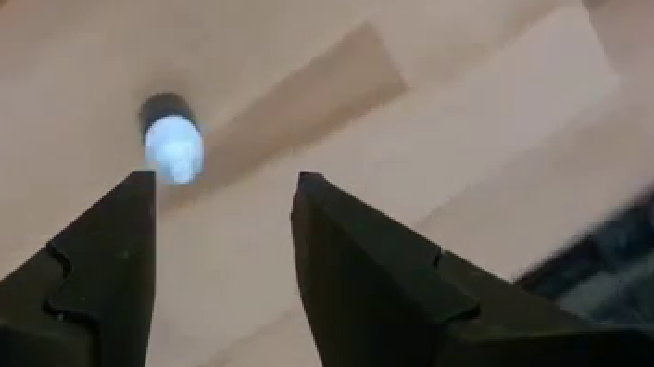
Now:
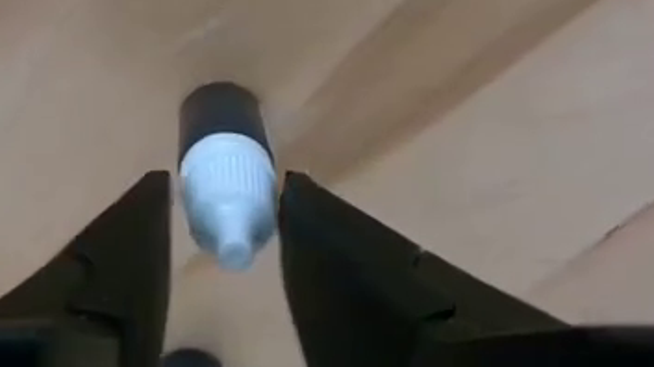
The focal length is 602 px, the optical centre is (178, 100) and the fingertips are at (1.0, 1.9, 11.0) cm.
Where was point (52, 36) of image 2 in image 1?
[78, 44]
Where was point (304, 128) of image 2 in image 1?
[223, 139]
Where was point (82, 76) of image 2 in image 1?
[92, 73]
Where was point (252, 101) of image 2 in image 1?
[195, 111]
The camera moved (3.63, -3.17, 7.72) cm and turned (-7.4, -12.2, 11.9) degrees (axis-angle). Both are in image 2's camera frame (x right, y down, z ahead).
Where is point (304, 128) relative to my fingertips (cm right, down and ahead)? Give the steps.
Same point in image 1: (223, 139)
Lens distortion: small
Corrected for the turn = (223, 139) rotated by (7.4, 12.2, -11.9) degrees = (355, 37)
Parallax in y = 37 - 128 = -91 px
Pixels from centre = 37 - 100 = -63 px
Depth = (focal length * move down - pixels from centre * move ahead) / parallax = (602 * (-3.17) - (-63) * 7.72) / (-91) = (-1908.34 - (-486.36)) / (-91) = -1421.98 / (-91) = 15.6 cm
Right of the camera = (x - centre x) * depth / focal length = (304 - 178) * 15.6 / 602 = 3.3 cm
Down from the camera = (y - centre y) * depth / focal length = (128 - 100) * 15.6 / 602 = 0.7 cm
Offset = (right, down, depth) - fingertips = (3.3, 0.7, 15.6) - (1.0, 1.9, 11.0) = (2.3, -1.2, 4.6) cm
Would closing now pinch that exact spot? no
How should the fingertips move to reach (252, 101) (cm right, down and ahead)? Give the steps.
Same point in image 1: (195, 111)
Lens distortion: small
Corrected for the turn = (195, 111) rotated by (7.4, 12.2, -11.9) degrees = (320, 15)
Parallax in y = 15 - 101 = -86 px
Pixels from centre = 15 - 100 = -85 px
Depth = (focal length * move down - pixels from centre * move ahead) / parallax = (602 * (-3.17) - (-85) * 7.72) / (-86) = (-1908.34 - (-656.2)) / (-86) = -1252.14 / (-86) = 14.6 cm
Right of the camera = (x - centre x) * depth / focal length = (252 - 178) * 14.6 / 602 = 1.8 cm
Down from the camera = (y - centre y) * depth / focal length = (101 - 100) * 14.6 / 602 = 0.0 cm
Offset = (right, down, depth) - fingertips = (1.8, 0.0, 14.6) - (1.0, 1.9, 11.0) = (0.8, -1.9, 3.6) cm
Would closing now pinch that exact spot? no
